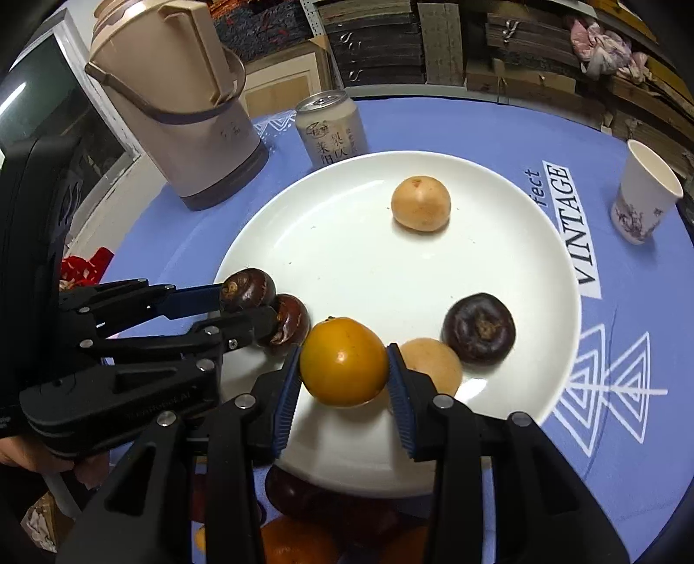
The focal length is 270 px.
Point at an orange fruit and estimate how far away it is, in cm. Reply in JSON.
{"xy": [343, 360], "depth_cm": 9.5}
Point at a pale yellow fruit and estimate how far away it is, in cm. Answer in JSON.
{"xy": [420, 203], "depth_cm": 17.6}
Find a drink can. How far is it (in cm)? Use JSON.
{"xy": [332, 128], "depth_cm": 21.6}
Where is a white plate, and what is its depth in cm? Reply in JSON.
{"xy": [347, 260], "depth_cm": 20.7}
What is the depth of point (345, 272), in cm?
20.3
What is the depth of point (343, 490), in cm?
10.0
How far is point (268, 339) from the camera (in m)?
0.16
